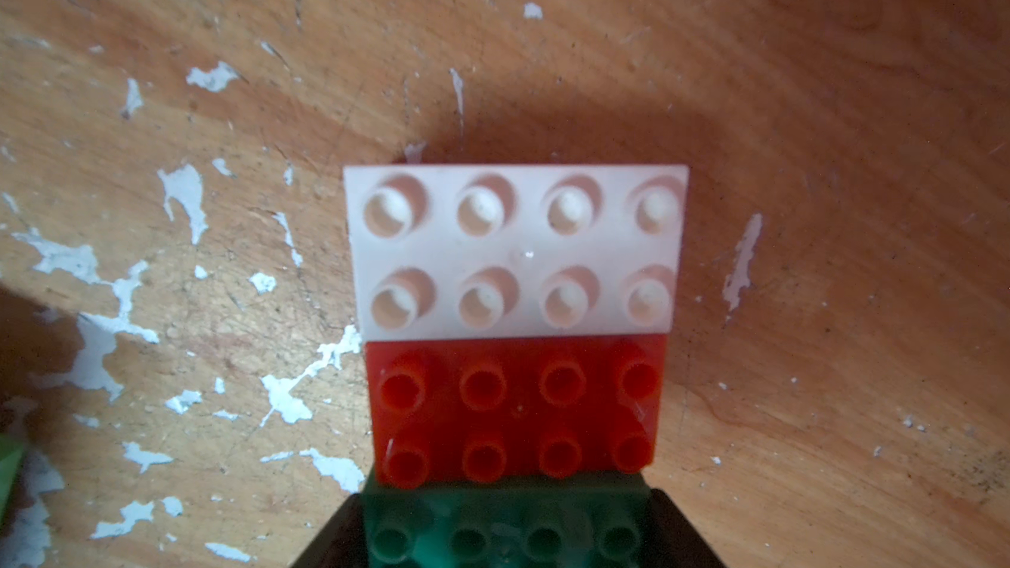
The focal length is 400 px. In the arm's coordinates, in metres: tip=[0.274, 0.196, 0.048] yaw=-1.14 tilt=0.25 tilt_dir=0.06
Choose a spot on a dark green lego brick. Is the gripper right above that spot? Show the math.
Dark green lego brick: pixel (525, 543)
Going straight down, the gripper lands at: (511, 514)
Error right in the image ≈ 0.002 m
Error up in the image ≈ 0.002 m
Image right, in the arm's axes = (cos(yaw), sin(yaw)) = (cos(-1.14), sin(-1.14)) = (0.418, -0.909)
Image up, in the arm's axes = (-sin(yaw), cos(yaw)) = (0.909, 0.418)
Move = error right * image right + error up * image up = 0.002 * (0.418, -0.909) + 0.002 * (0.909, 0.418) = (0.003, -0.001) m
Goal = tip + move = (0.274, 0.196) + (0.003, -0.001) = (0.277, 0.195) m
Length of the move = sqrt(0.003^2 + (-0.001)^2) = 0.003 m
Lined up (within 0.02 m)? 0.003 < 0.02, so yes
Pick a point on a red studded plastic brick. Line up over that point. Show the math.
Red studded plastic brick: pixel (485, 411)
Going straight down, the gripper lands at: (511, 514)
Error right in the image ≈ -0.006 m
Error up in the image ≈ 0.028 m
Image right, in the arm's axes = (cos(yaw), sin(yaw)) = (cos(-1.14), sin(-1.14)) = (0.418, -0.909)
Image up, in the arm's axes = (-sin(yaw), cos(yaw)) = (0.909, 0.418)
Move = error right * image right + error up * image up = -0.006 * (0.418, -0.909) + 0.028 * (0.909, 0.418) = (0.023, 0.017) m
Goal = tip + move = (0.274, 0.196) + (0.023, 0.017) = (0.297, 0.213) m
Length of the move = sqrt(0.023^2 + 0.017^2) = 0.029 m
Lined up before moving (within 0.02 m)? 0.029 >= 0.02, so no
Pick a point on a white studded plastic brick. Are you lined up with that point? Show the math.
White studded plastic brick: pixel (493, 252)
Going straight down, the gripper lands at: (511, 514)
Error right in the image ≈ -0.004 m
Error up in the image ≈ 0.059 m
Image right, in the arm's axes = (cos(yaw), sin(yaw)) = (cos(-1.14), sin(-1.14)) = (0.418, -0.909)
Image up, in the arm's axes = (-sin(yaw), cos(yaw)) = (0.909, 0.418)
Move = error right * image right + error up * image up = -0.004 * (0.418, -0.909) + 0.059 * (0.909, 0.418) = (0.052, 0.028) m
Goal = tip + move = (0.274, 0.196) + (0.052, 0.028) = (0.326, 0.224) m
Length of the move = sqrt(0.052^2 + 0.028^2) = 0.059 m
Lined up (within 0.02 m)? 0.059 >= 0.02, so no
